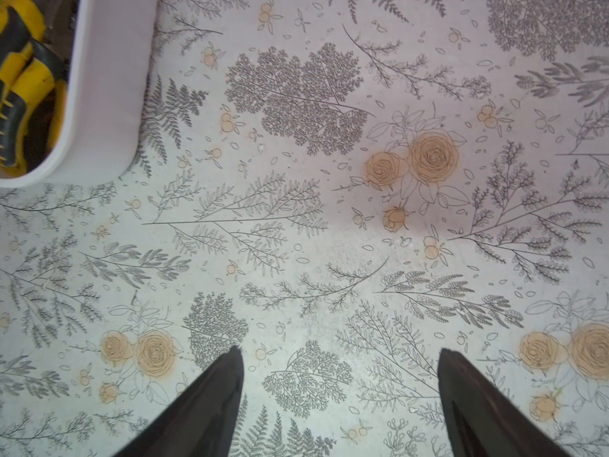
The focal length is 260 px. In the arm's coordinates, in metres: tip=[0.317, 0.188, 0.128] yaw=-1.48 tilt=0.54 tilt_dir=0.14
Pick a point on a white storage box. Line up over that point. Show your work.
White storage box: pixel (92, 154)
Spot straight below the gripper: (342, 300)
Gap right in the picture ~ -0.191 m
Gap up in the picture ~ 0.105 m
Picture right, in the arm's axes = (cos(yaw), sin(yaw)) = (cos(-1.48), sin(-1.48)) = (0.091, -0.996)
Picture up, in the arm's axes = (-sin(yaw), cos(yaw)) = (0.996, 0.091)
Move = gap right * picture right + gap up * picture up = -0.191 * (0.091, -0.996) + 0.105 * (0.996, 0.091) = (0.087, 0.200) m
New position = tip + move = (0.317, 0.188) + (0.087, 0.200) = (0.404, 0.388) m
Distance to move = sqrt(0.087**2 + 0.200**2) = 0.218 m
Lined up already (within 0.02 m)? 0.218 >= 0.02, so no
